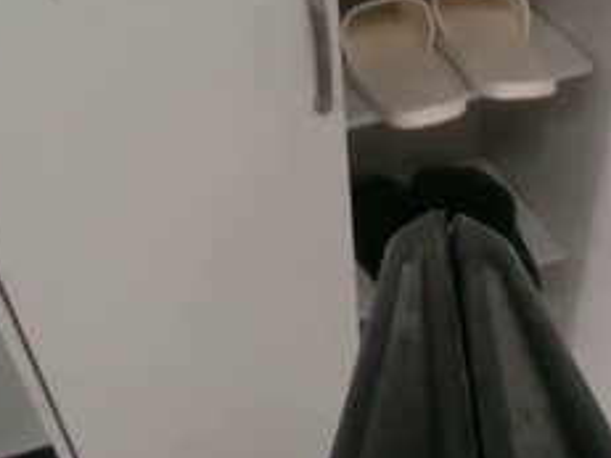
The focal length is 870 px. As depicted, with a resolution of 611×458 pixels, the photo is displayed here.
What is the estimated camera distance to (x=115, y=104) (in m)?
0.570

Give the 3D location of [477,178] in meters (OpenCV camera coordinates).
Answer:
(0.188, -0.053, 0.916)

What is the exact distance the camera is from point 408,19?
0.782m

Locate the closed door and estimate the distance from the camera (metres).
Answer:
(130, 191), 0.612 metres

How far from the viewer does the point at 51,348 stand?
674 mm

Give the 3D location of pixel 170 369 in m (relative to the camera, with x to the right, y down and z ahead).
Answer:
(-0.110, 0.118, 0.722)

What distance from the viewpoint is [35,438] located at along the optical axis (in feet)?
3.637

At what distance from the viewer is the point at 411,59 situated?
765 millimetres

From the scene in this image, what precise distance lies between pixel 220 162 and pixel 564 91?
1.212ft

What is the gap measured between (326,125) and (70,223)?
0.630 ft

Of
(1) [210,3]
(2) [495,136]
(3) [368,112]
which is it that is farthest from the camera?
(2) [495,136]

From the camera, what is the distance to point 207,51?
22.37 inches

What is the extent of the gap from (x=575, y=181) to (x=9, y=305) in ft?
1.715

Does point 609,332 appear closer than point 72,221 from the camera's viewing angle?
No

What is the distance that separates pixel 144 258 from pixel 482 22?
38.3cm

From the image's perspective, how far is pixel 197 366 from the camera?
729mm

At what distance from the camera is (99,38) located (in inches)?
21.39

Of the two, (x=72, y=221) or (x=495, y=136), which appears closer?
(x=72, y=221)
